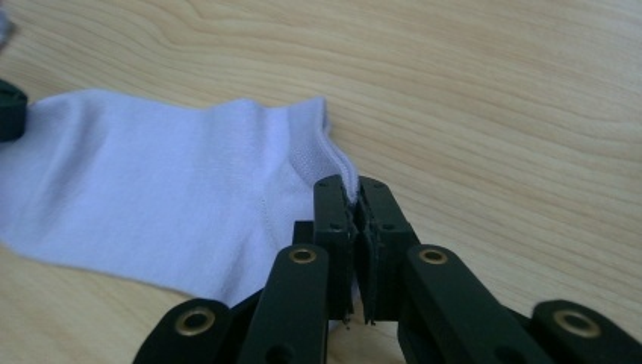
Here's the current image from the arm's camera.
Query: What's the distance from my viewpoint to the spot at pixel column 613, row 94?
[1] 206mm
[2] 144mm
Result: 2
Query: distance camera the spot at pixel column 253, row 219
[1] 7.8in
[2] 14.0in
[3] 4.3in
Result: 3
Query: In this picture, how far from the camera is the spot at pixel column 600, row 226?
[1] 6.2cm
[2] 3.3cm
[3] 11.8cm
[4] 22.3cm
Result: 3
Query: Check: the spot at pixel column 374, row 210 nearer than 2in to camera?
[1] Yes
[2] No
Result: 2
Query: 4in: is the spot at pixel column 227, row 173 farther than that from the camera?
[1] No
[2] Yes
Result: 2
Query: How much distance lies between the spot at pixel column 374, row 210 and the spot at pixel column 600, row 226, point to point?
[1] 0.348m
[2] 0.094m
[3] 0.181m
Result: 2
